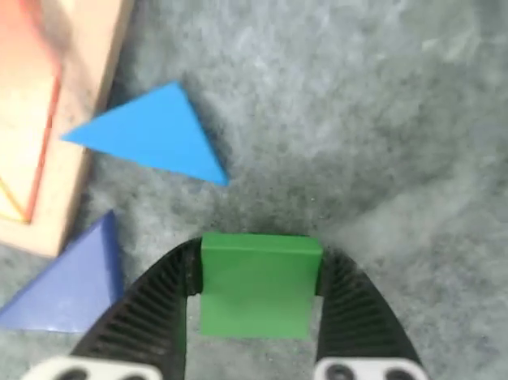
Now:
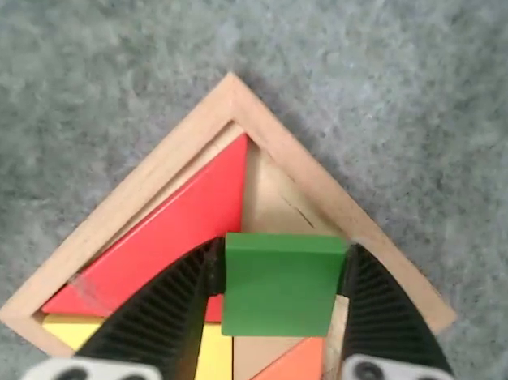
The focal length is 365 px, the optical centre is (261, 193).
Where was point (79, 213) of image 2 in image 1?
out of view
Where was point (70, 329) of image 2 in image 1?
out of view
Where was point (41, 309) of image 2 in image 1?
out of view
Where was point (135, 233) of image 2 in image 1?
out of view
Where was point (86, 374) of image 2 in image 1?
on the gripper
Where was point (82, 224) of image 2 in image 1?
out of view
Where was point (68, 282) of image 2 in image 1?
out of view
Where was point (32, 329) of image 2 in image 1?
out of view
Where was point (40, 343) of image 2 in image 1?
out of view
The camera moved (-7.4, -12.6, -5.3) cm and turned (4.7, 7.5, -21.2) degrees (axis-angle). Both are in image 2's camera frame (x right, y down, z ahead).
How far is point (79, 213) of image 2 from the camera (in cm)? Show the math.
Match in image 1: out of view, so can't triangulate
Depth by eye ≈ 13.1 cm
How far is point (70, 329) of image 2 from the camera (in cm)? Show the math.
Match in image 1: out of view, so can't triangulate
Depth by eye ≈ 13.4 cm
